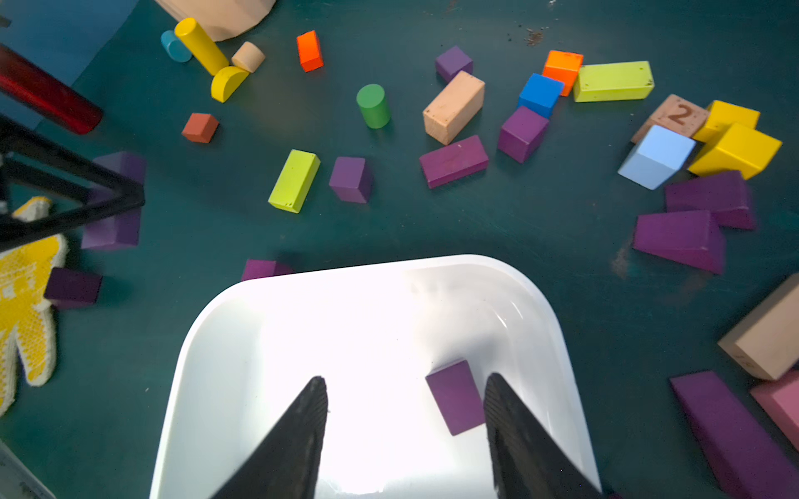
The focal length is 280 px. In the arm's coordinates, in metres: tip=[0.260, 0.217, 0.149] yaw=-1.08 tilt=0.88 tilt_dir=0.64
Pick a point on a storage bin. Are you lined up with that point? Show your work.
Storage bin: pixel (303, 311)
Going straight down, the gripper lands at: (427, 381)
Gap right in the picture ≈ -0.110 m
Gap up in the picture ≈ 0.050 m
Picture right, in the arm's axes = (cos(yaw), sin(yaw)) = (cos(-1.08), sin(-1.08)) = (0.471, -0.882)
Picture up, in the arm's axes = (-sin(yaw), cos(yaw)) = (0.882, 0.471)
Move = gap right × picture right + gap up × picture up = -0.110 × (0.471, -0.882) + 0.050 × (0.882, 0.471) = (-0.008, 0.121) m
Goal = tip + move = (0.260, 0.217) + (-0.008, 0.121) = (0.252, 0.338) m
Length of the move = √((-0.008)² + 0.121²) = 0.121 m
Lined up (within 0.02 m)? 0.121 ≥ 0.02, so no
